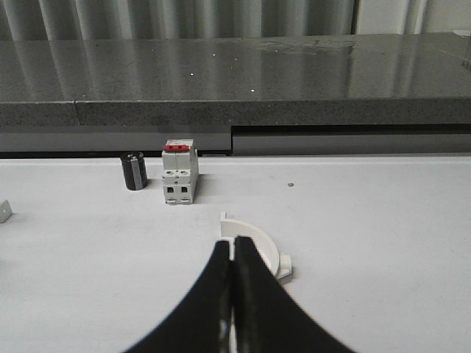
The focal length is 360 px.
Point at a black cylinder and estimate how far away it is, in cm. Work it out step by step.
Location: (133, 163)
Edges: (131, 151), (137, 190)
Span in pixels = sqrt((137 - 131)^2 + (190 - 151)^2) = 39 px
Physical span ≈ 5.3 cm
Depth = focal length * physical span / span in pixels = 360 * 5.3 / 39 = 48.9 cm
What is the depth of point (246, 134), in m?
0.571
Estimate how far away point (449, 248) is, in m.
0.380
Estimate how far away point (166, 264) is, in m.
0.371
